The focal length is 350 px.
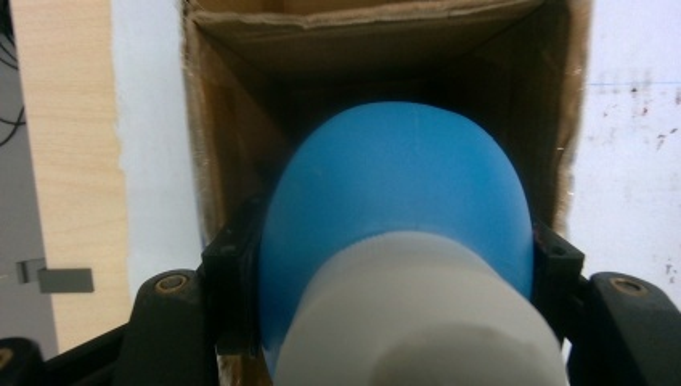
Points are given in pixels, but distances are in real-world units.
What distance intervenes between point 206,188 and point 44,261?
314 mm

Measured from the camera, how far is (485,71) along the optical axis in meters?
0.133

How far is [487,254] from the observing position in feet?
0.235

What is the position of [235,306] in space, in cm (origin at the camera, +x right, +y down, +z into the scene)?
(-2.2, 2.4, 7.3)

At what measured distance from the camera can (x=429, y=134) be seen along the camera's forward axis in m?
0.077

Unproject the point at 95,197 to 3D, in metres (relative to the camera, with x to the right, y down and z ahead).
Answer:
(-0.199, 0.003, 0.280)

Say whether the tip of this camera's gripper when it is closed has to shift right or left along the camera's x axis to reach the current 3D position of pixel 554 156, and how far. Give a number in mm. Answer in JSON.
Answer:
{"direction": "right", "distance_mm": 48}

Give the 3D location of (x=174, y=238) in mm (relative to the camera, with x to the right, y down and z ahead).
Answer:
(-132, 36, 275)

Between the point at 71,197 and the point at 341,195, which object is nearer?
the point at 341,195

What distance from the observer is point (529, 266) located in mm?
76

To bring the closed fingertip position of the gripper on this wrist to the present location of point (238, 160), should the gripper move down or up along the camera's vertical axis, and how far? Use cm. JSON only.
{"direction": "up", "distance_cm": 1.8}

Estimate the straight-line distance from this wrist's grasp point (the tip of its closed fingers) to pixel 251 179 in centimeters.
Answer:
4.3

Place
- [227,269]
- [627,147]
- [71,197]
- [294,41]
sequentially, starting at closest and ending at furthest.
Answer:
[227,269], [294,41], [627,147], [71,197]

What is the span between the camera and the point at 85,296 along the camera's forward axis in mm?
296

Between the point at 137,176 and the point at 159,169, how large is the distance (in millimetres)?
20

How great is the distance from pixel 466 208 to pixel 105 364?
0.076 meters

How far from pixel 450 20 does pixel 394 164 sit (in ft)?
0.163

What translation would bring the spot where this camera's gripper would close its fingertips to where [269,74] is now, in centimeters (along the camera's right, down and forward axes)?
(-4.2, -6.0, 4.1)

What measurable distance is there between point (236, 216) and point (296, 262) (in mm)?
23

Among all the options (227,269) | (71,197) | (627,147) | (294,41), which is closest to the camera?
(227,269)

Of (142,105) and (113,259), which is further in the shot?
(113,259)

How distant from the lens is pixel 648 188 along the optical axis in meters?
0.256

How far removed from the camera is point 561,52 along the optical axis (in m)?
0.089

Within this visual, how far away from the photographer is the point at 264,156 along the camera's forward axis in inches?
5.56

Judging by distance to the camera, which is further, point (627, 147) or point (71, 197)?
point (71, 197)

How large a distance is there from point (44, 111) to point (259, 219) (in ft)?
0.955

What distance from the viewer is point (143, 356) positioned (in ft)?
0.171
